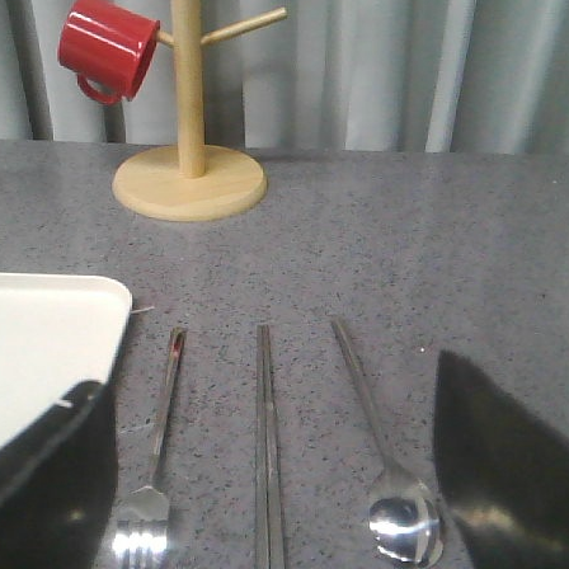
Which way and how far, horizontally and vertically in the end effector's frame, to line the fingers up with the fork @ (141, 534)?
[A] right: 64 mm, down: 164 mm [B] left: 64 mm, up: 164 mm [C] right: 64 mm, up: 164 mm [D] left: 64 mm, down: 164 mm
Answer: D
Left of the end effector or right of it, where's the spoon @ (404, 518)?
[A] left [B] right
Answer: B
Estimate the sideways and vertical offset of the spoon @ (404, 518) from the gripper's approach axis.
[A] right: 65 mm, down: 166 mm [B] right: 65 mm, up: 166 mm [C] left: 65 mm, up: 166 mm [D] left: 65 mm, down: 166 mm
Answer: A
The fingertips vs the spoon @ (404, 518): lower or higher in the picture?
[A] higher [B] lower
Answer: A
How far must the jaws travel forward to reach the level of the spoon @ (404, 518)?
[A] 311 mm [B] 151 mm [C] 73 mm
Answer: B
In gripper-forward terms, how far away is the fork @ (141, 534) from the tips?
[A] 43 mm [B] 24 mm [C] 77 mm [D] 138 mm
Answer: D
